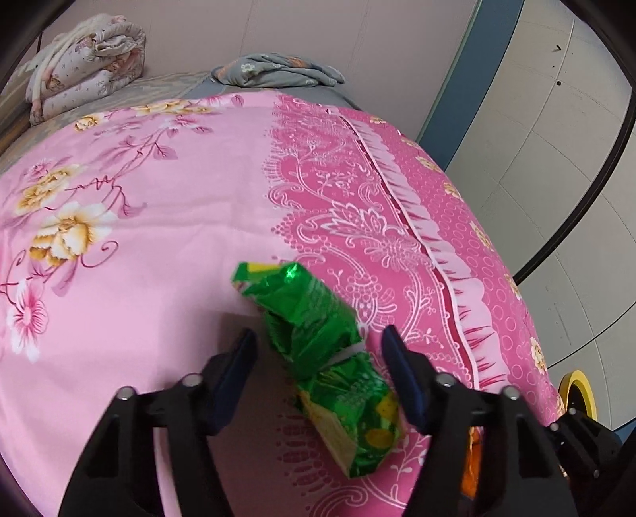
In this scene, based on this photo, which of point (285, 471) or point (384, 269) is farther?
point (384, 269)

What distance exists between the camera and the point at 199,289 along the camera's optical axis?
0.13 metres

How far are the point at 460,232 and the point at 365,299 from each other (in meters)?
0.18

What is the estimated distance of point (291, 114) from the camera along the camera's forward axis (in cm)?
34.5

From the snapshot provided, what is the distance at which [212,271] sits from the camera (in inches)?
5.40

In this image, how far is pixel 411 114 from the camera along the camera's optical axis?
49.21 inches

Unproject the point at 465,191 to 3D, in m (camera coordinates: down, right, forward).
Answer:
(-0.406, 0.753, 1.039)

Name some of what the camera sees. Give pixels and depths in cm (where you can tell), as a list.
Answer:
- tiled floor [576, 199]
- folded floral quilt [87, 64]
- crumpled green snack wrapper [322, 358]: 8.9 cm
- grey cloth [274, 71]: 65.8 cm
- pink flowered bedspread [159, 238]: 14.0 cm

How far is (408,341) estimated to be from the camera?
14.3cm

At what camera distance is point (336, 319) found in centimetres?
9.1

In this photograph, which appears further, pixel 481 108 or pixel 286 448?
pixel 481 108

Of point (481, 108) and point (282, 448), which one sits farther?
point (481, 108)

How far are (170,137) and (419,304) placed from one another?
32.8 cm

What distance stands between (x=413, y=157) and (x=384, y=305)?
325 mm

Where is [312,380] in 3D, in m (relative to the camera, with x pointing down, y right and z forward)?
(0.042, -0.002, 0.087)

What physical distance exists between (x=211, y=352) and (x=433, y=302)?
0.15m

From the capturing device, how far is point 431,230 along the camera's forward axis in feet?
0.75

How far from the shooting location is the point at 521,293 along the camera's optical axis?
723 millimetres
